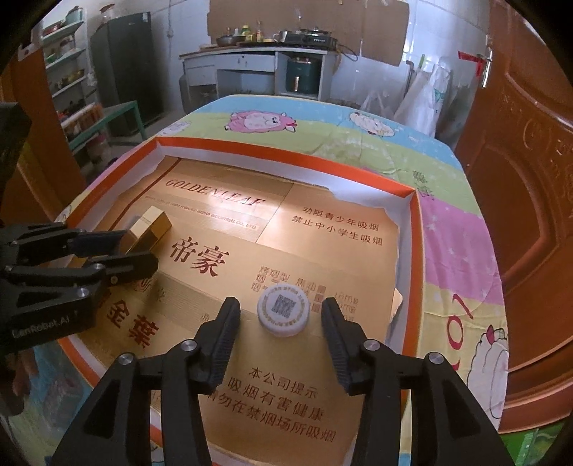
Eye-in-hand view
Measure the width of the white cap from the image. Approx. 2.8cm.
